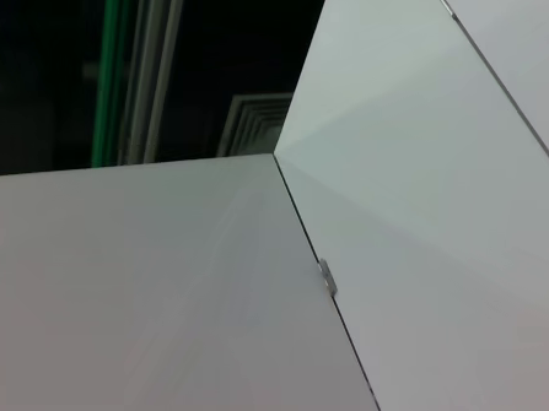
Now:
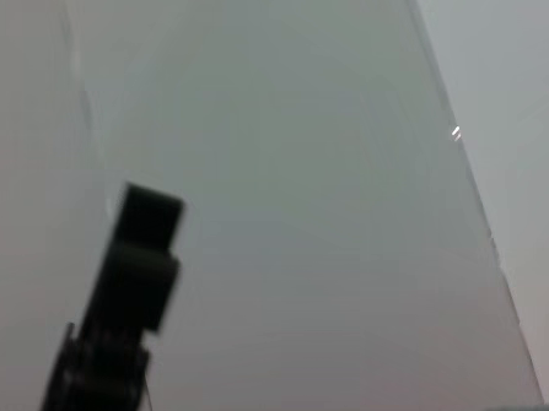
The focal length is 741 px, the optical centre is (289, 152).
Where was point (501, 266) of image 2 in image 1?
out of view
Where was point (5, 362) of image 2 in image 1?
out of view
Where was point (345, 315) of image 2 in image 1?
out of view
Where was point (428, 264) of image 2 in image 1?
out of view
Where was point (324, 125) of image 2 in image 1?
out of view
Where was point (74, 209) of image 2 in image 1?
out of view
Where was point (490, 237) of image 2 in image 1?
out of view
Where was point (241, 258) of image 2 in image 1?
out of view
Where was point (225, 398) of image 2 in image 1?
out of view
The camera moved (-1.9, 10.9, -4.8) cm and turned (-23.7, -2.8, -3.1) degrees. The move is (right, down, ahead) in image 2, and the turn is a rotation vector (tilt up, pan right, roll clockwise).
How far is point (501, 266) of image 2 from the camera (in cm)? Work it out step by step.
In image 1: out of view, so can't triangulate
Depth by eye ≈ 77.2 cm
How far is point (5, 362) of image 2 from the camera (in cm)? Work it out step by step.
In image 1: out of view, so can't triangulate
Depth by eye ≈ 63.6 cm
